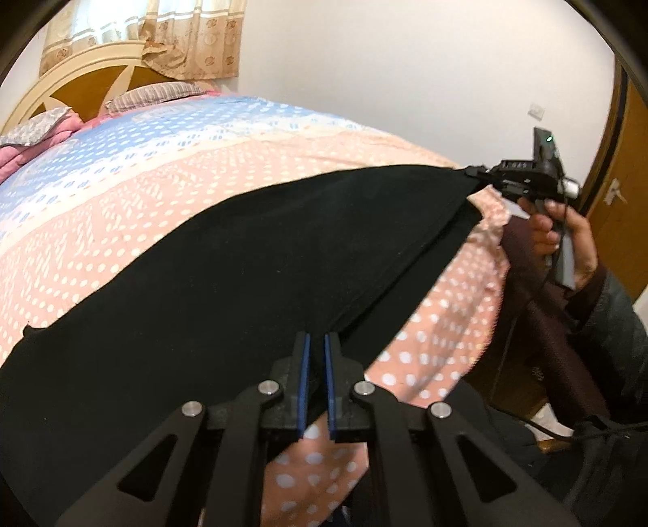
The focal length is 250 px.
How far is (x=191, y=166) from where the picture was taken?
276 mm

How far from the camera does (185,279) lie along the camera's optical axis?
143mm

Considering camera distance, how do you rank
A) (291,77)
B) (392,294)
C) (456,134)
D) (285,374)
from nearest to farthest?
(285,374), (392,294), (456,134), (291,77)

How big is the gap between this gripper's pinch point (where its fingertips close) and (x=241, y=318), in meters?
0.04

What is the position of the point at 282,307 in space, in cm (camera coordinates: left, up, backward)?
(2.1, -1.8, -14.7)

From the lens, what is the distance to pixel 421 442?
0.06 meters

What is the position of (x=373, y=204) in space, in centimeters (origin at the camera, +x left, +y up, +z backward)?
(-5.7, 7.4, -24.3)

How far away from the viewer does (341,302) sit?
160 millimetres

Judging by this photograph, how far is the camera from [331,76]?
3.319 feet

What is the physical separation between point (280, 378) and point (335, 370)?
2.2 centimetres

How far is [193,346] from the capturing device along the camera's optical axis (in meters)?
0.12

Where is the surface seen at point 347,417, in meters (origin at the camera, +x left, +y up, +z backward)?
(-0.010, -0.045, -0.070)

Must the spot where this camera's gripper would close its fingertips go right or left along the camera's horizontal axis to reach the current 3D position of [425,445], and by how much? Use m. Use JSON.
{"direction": "right", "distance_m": 0.034}

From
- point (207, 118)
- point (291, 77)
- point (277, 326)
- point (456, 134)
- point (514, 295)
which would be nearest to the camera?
point (277, 326)

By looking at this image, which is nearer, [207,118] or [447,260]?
[447,260]

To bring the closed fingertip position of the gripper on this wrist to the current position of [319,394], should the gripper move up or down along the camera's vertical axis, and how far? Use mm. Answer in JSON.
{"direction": "down", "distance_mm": 28}

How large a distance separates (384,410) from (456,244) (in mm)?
244

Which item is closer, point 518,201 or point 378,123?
point 518,201

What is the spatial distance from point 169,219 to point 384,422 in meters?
0.21

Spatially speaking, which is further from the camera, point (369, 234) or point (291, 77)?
point (291, 77)

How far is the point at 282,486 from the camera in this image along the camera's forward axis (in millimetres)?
95

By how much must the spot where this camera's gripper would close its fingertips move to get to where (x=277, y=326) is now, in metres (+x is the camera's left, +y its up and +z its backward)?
(0.022, 0.007, -0.007)

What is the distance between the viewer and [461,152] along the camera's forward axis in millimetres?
880

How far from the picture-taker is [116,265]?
0.15 m

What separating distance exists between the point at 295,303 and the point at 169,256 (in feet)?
0.31

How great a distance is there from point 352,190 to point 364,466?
25.9 cm

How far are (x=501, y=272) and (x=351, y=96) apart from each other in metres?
1.20
